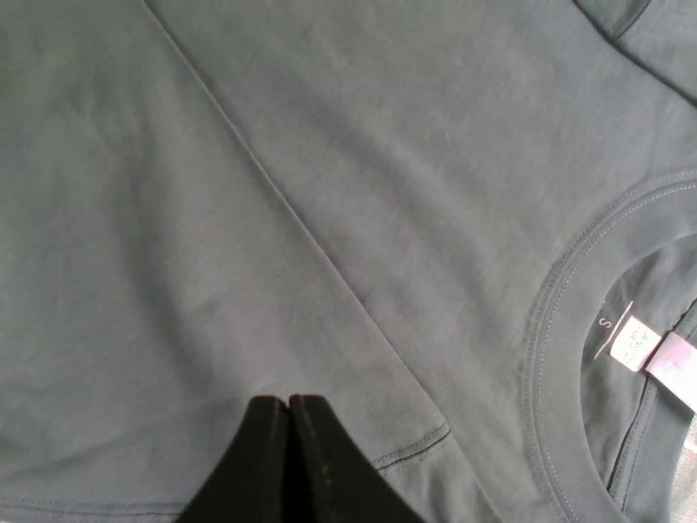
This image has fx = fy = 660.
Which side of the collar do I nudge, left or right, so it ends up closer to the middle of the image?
Right
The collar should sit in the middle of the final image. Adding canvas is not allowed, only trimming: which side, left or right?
Left
